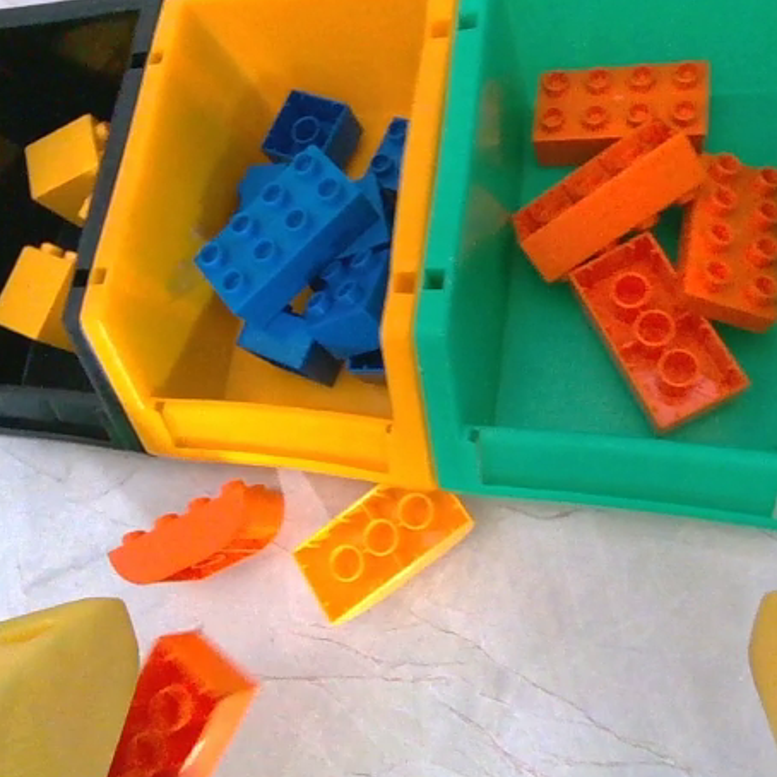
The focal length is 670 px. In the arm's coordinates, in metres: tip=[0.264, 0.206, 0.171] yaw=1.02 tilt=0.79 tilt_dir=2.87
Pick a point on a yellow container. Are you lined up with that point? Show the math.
Yellow container: pixel (356, 33)
Spot straight below the gripper: (561, 599)
Gap right in the image ≈ -0.057 m
Gap up in the image ≈ 0.210 m
Image right, in the arm's axes = (cos(yaw), sin(yaw)) = (cos(1.02), sin(1.02)) = (0.523, 0.852)
Image up, in the arm's axes = (-sin(yaw), cos(yaw)) = (-0.852, 0.523)
Move = gap right · image right + gap up · image up = -0.057 · (0.523, 0.852) + 0.210 · (-0.852, 0.523) = (-0.209, 0.061) m
Goal = tip + move = (0.264, 0.206) + (-0.209, 0.061) = (0.055, 0.267) m
Distance to move = √((-0.209)² + 0.061²) = 0.218 m
Lined up (within 0.02 m)? 0.218 ≥ 0.02, so no
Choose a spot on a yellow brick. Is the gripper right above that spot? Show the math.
Yellow brick: pixel (29, 307)
Spot straight below the gripper: (561, 599)
Gap right in the image ≈ -0.224 m
Gap up in the image ≈ 0.128 m
Image right, in the arm's axes = (cos(yaw), sin(yaw)) = (cos(1.02), sin(1.02)) = (0.523, 0.852)
Image up, in the arm's axes = (-sin(yaw), cos(yaw)) = (-0.852, 0.523)
Move = gap right · image right + gap up · image up = -0.224 · (0.523, 0.852) + 0.128 · (-0.852, 0.523) = (-0.226, -0.124) m
Goal = tip + move = (0.264, 0.206) + (-0.226, -0.124) = (0.038, 0.082) m
Distance to move = √((-0.226)² + (-0.124)²) = 0.258 m
Lined up (within 0.02 m)? 0.258 ≥ 0.02, so no
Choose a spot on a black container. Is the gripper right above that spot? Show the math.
Black container: pixel (14, 74)
Spot straight below the gripper: (561, 599)
Gap right in the image ≈ -0.234 m
Gap up in the image ≈ 0.240 m
Image right, in the arm's axes = (cos(yaw), sin(yaw)) = (cos(1.02), sin(1.02)) = (0.523, 0.852)
Image up, in the arm's axes = (-sin(yaw), cos(yaw)) = (-0.852, 0.523)
Move = gap right · image right + gap up · image up = -0.234 · (0.523, 0.852) + 0.240 · (-0.852, 0.523) = (-0.327, -0.074) m
Goal = tip + move = (0.264, 0.206) + (-0.327, -0.074) = (-0.063, 0.132) m
Distance to move = √((-0.327)² + (-0.074)²) = 0.335 m
Lined up (within 0.02 m)? 0.335 ≥ 0.02, so no
